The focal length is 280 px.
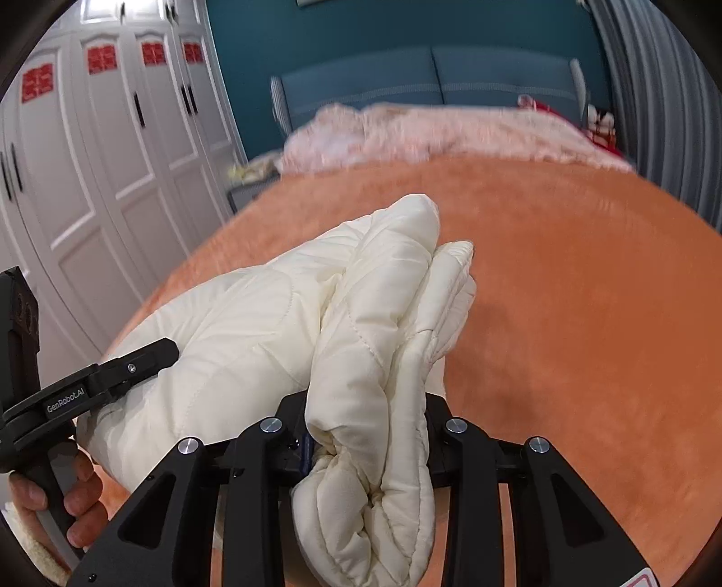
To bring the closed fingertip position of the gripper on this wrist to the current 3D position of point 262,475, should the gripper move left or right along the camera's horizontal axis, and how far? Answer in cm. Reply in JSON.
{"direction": "left", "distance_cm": 2.7}

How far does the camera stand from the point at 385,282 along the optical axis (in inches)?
4.10

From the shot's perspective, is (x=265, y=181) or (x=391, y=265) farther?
(x=265, y=181)

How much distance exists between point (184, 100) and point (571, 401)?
200.7cm

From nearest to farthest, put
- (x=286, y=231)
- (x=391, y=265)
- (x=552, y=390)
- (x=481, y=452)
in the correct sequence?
(x=481, y=452) → (x=391, y=265) → (x=552, y=390) → (x=286, y=231)

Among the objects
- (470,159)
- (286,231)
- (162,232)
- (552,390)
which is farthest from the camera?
(162,232)

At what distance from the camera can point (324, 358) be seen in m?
0.093

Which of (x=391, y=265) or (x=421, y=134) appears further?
(x=421, y=134)

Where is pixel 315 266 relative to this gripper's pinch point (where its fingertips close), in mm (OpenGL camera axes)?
(-31, 59, -40)

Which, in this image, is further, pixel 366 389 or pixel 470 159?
pixel 470 159

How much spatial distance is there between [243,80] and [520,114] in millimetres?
1728

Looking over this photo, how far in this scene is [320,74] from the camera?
1220 mm

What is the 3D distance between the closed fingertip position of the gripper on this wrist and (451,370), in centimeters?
15.6

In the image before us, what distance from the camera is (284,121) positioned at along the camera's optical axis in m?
1.378

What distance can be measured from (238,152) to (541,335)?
2.118 metres

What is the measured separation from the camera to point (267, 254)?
56.6cm

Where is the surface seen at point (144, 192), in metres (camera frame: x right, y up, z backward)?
(-1.054, 0.532, -0.957)

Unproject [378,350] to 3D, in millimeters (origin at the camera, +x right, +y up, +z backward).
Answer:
(5, -15, -90)

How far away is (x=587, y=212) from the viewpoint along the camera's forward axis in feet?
1.527

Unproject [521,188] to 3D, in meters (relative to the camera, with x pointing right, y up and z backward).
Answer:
(0.425, 0.310, -0.621)

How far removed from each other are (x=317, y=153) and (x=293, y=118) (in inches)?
20.67

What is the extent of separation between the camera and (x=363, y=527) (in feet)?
0.204

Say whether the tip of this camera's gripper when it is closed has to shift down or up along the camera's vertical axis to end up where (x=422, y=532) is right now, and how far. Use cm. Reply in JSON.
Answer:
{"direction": "down", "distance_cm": 2.3}

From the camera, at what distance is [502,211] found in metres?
0.517

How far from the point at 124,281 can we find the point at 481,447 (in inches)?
53.69

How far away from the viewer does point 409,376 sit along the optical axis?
8.5cm

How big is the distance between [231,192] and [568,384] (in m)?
1.930
